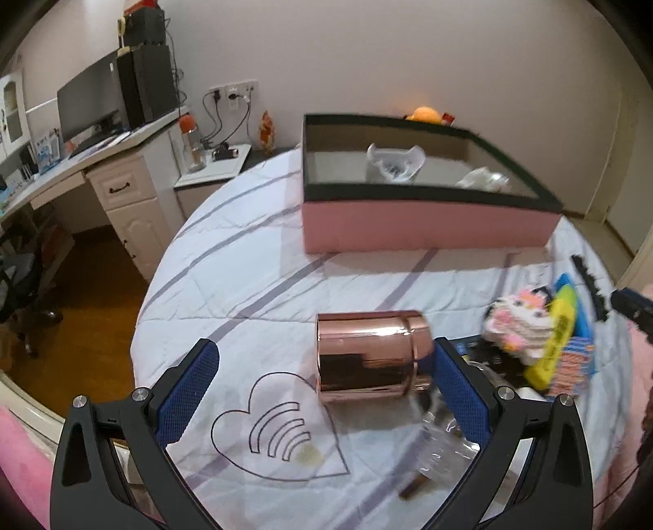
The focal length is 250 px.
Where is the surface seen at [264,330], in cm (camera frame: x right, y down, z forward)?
(-3.4, 3.8, 14.7)

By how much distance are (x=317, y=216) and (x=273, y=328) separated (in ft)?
0.27

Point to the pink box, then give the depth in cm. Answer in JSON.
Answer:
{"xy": [425, 222], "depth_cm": 18.3}

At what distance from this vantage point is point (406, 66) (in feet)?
3.00

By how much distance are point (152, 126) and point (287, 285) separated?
37.57 inches

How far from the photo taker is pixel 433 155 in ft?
1.16

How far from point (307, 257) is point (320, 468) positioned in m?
0.15

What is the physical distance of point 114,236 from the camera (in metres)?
1.37

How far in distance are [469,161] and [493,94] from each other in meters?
1.34

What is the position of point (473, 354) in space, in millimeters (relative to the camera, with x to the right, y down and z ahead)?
(91, 51, 123)

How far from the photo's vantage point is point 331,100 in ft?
3.47

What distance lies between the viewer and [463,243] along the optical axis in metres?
0.20

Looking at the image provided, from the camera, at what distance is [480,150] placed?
30.9 centimetres

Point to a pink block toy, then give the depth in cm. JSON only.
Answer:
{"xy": [518, 324], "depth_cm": 10.8}

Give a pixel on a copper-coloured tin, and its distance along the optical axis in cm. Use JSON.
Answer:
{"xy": [369, 357], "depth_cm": 10.0}

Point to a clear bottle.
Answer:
[439, 436]

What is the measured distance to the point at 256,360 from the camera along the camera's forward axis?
13.3 cm

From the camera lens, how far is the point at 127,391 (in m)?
0.69

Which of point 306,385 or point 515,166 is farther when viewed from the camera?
point 515,166

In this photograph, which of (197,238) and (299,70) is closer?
(197,238)

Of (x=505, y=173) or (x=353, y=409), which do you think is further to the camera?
(x=505, y=173)

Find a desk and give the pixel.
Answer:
(102,163)
